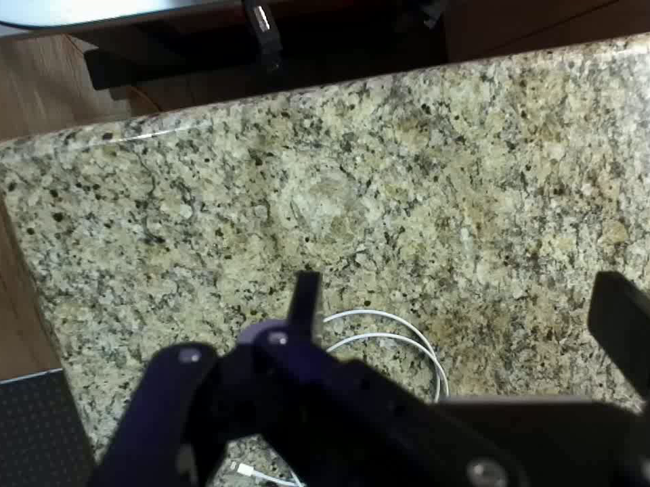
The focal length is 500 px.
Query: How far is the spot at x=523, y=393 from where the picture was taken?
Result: Approx. 0.442 metres.
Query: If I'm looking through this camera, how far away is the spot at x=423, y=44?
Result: Approx. 1.194 metres.
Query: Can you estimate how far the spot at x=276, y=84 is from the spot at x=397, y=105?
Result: Approx. 0.888 metres.
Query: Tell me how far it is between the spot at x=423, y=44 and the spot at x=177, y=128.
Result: Approx. 0.975 metres.
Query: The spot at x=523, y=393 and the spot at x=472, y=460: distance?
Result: Approx. 0.419 metres.
